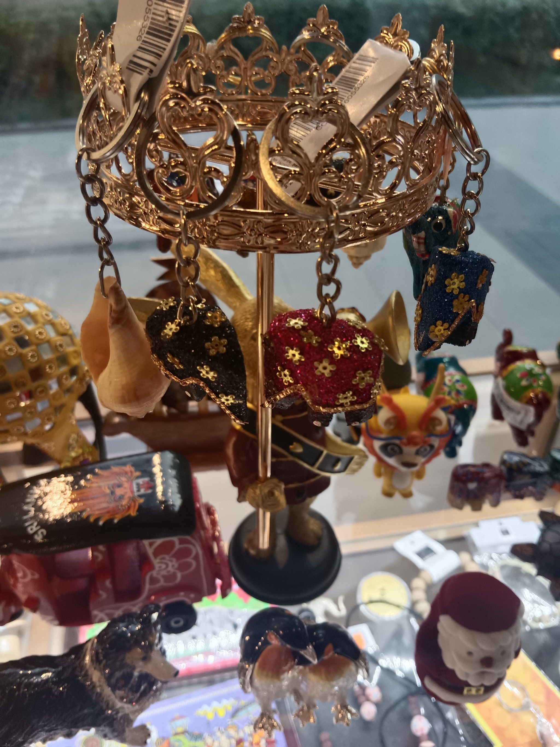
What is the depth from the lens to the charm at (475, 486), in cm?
41.6
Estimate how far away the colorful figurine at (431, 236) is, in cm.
24.9
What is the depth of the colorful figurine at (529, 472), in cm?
42.5
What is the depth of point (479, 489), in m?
0.405
